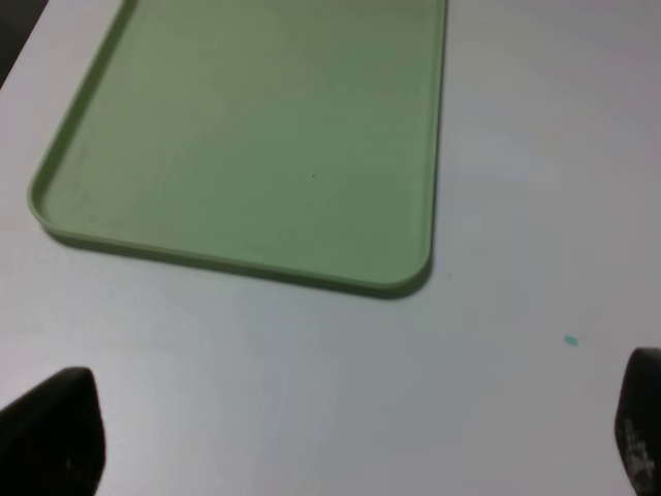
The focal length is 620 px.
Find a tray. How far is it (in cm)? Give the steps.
Pixel: (259, 135)
Edge pixels: (61, 125), (437, 149)
Apparent size = √((437 - 61)² + (149 - 125)²) = 377 px
Physical size ≈ 27.1 cm
Distance from the camera = focal length × physical size / apparent size = 620 × 27.1 / 377 = 44.6 cm
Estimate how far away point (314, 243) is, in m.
0.417
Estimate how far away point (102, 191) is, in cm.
42.4
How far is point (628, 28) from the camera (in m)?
0.583
